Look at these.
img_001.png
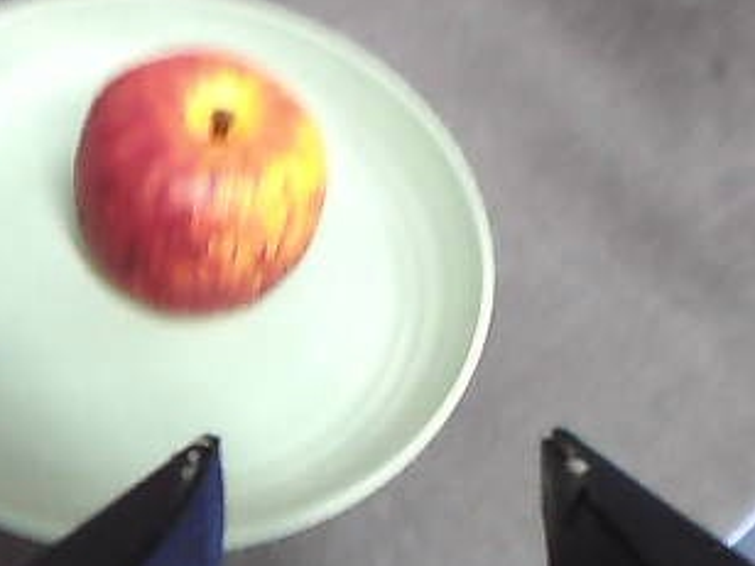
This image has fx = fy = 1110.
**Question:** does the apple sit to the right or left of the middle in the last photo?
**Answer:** left

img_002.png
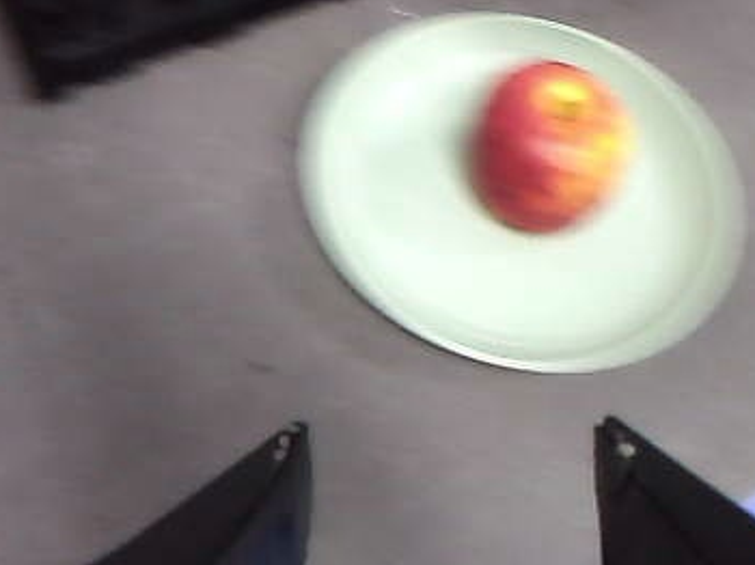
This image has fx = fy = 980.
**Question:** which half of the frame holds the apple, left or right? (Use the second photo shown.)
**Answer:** right

